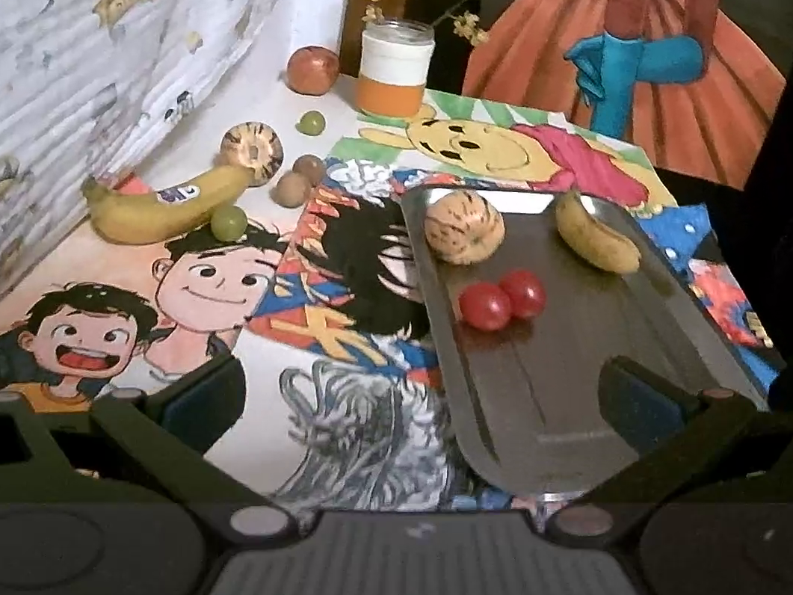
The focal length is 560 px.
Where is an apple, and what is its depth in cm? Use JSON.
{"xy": [312, 71], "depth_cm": 64.5}
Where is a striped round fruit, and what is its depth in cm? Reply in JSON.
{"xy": [461, 225], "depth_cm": 37.1}
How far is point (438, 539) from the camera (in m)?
0.056
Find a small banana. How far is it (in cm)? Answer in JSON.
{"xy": [595, 232], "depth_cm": 41.5}
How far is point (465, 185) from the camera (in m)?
0.482
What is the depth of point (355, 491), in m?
0.216
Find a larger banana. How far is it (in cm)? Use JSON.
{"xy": [170, 205], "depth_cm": 33.4}
